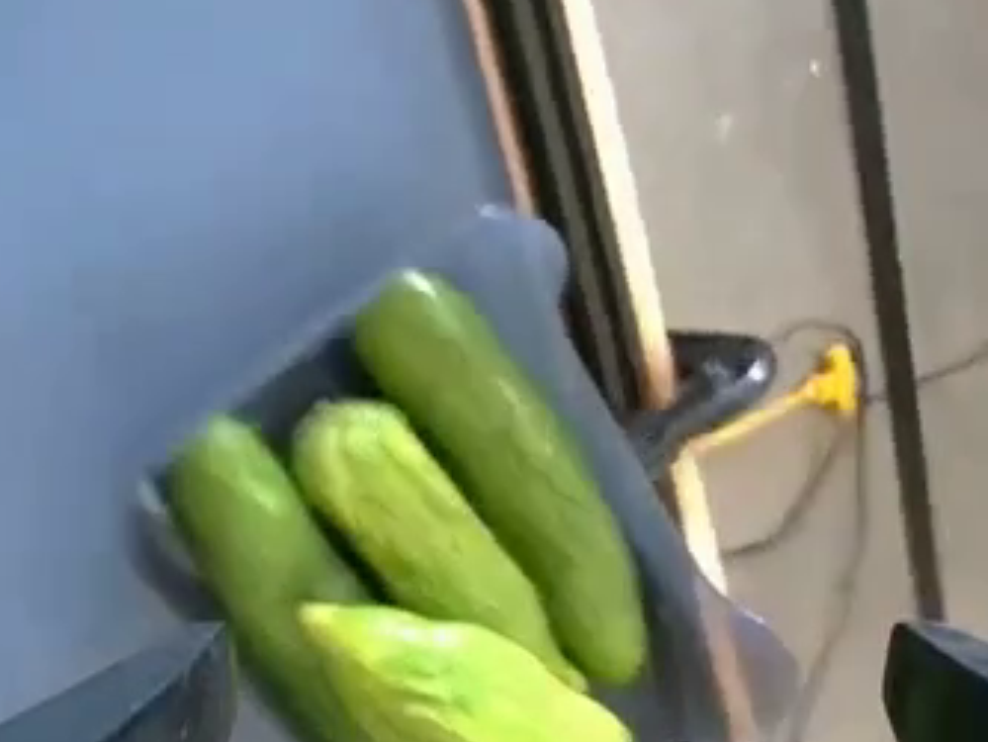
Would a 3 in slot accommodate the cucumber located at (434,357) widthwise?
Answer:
yes
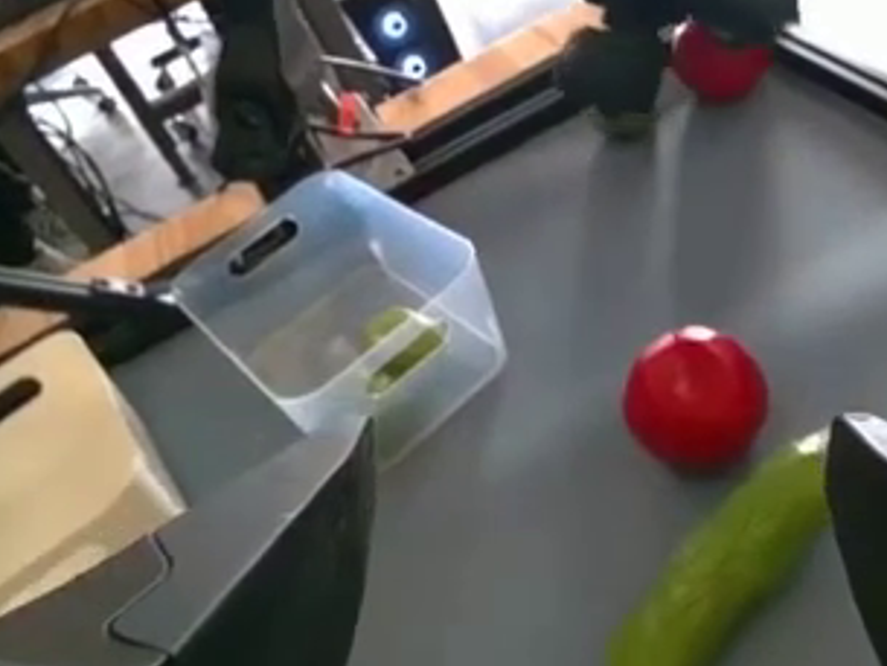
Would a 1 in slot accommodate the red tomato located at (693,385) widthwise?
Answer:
no
